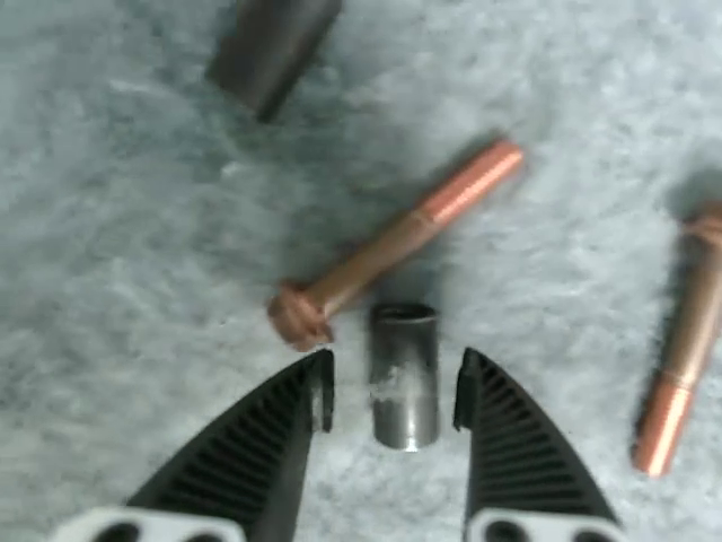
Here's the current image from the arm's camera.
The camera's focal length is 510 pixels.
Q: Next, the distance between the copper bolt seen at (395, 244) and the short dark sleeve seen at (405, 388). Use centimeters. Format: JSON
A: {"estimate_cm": 3.6}
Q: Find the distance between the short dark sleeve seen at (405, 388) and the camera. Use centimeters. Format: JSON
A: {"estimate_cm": 12.5}
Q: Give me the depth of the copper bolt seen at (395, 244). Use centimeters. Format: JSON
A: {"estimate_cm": 12.3}
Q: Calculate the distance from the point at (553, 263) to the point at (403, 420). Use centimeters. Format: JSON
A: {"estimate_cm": 5.6}
